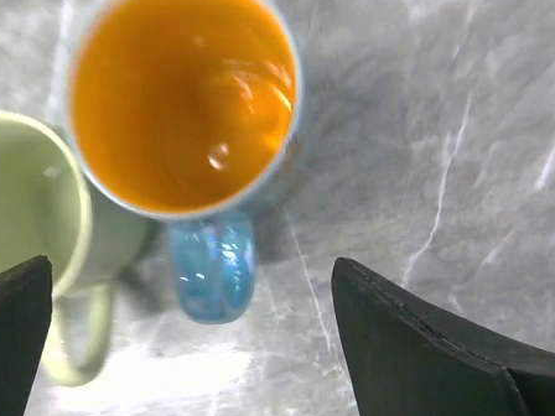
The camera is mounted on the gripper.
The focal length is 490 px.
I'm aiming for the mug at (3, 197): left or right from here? In the photo, the mug at (3, 197) is found to the left of the gripper.
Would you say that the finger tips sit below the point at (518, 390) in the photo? No.
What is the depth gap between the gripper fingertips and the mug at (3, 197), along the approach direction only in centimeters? Moving straight along its axis, the tool tip reaches the level of the mug at (3, 197) after 9.2 centimetres.
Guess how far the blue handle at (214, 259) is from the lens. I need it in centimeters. The camera sees the blue handle at (214, 259) at a depth of 17.5 centimetres.
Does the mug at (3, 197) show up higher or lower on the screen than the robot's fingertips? In the image, the mug at (3, 197) appears higher than the robot's fingertips.
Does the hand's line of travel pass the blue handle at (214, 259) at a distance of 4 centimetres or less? yes
